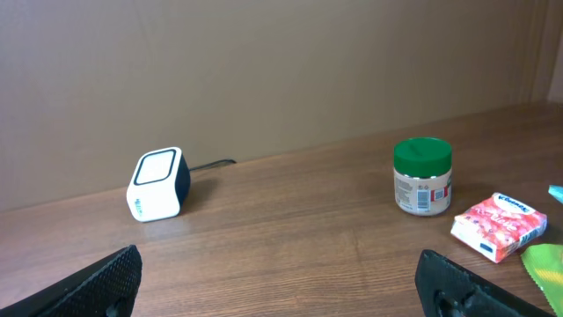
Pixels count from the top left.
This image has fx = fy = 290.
(1) In three-dimensional space, how far apart are point x=381, y=216 and point x=102, y=252?
Solution: ~427 millimeters
(2) In three-dimensional space, how far apart are point x=512, y=212 and point x=325, y=259?
Solution: ~205 millimeters
(3) How far does the camera sit from point x=537, y=27?
Solution: ~528 millimeters
(4) Tell me if point x=325, y=259 is nearer to the camera than 200 millimeters.
Solution: no
(5) Please give distance of point x=408, y=267 from point x=551, y=230.
Solution: ~159 millimeters
